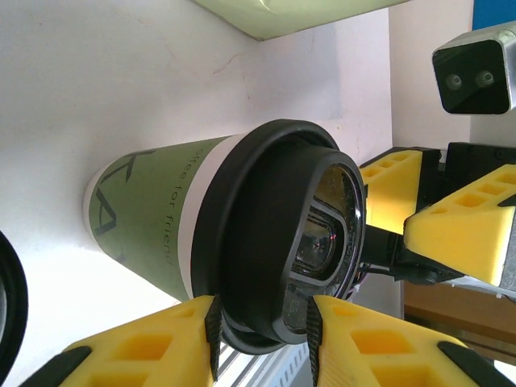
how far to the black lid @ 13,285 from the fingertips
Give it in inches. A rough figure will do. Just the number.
3
